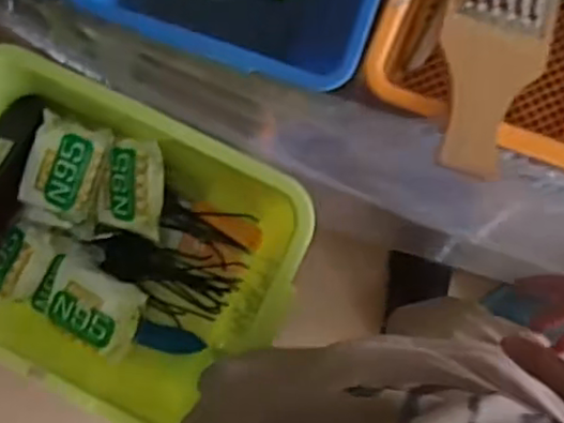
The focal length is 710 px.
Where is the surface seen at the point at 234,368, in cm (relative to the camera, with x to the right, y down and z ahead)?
(-4.3, 13.7, 62.1)

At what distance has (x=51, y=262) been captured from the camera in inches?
41.31

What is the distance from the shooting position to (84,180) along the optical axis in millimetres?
1014

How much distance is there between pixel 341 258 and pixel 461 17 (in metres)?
0.912

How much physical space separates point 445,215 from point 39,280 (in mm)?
647

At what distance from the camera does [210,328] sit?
1162 millimetres

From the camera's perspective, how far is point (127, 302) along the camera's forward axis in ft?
3.419

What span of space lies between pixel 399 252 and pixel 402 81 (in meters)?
0.771

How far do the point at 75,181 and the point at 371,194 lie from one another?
1.590 feet

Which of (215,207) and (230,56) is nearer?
(230,56)

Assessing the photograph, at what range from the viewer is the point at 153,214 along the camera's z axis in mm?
1010

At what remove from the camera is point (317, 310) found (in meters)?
1.527

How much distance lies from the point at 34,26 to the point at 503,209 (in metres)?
0.741

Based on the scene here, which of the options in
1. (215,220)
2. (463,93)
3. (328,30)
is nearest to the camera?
(463,93)

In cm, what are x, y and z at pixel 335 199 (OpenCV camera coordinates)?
(10.1, -2.4, 149.8)

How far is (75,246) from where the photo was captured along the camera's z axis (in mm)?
1071

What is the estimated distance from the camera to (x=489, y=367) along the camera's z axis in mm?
619

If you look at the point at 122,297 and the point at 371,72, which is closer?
the point at 371,72

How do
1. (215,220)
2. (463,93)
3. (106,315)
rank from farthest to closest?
(215,220) > (106,315) > (463,93)

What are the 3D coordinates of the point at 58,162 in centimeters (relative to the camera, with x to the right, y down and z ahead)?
(-32.7, -7.2, 99.9)

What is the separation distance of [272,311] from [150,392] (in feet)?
1.066

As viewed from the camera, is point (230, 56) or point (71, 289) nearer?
point (230, 56)

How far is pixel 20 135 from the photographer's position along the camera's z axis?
1.042m
